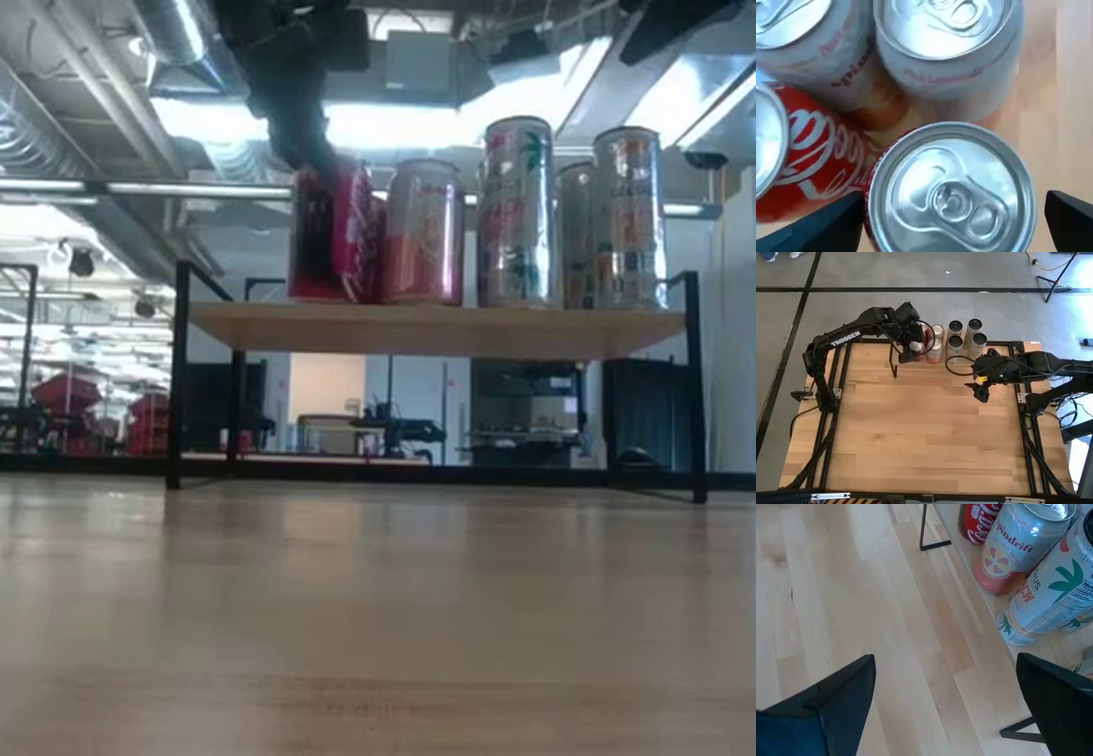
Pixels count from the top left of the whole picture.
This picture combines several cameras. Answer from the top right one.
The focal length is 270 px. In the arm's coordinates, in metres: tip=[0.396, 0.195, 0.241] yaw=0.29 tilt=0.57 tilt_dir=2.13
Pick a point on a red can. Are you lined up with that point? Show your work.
Red can: at (948, 207)
Going straight down, the gripper lands at: (952, 202)
Error right in the image ≈ 0.000 m
Error up in the image ≈ -0.002 m
Image right, in the arm's axes = (cos(yaw), sin(yaw)) = (cos(0.29), sin(0.29)) = (0.958, 0.286)
Image up, in the arm's axes = (-sin(yaw), cos(yaw)) = (-0.286, 0.958)
Move = error right * image right + error up * image up = 0.000 * (0.958, 0.286) + (-0.002) * (-0.286, 0.958) = (0.001, -0.002) m
Target = tip + move = (0.396, 0.195) + (0.001, -0.002) = (0.397, 0.193) m
Length of the move = sqrt(0.001^2 + (-0.002)^2) = 0.002 m
Lined up (within 0.02 m)? 0.002 < 0.02, so yes
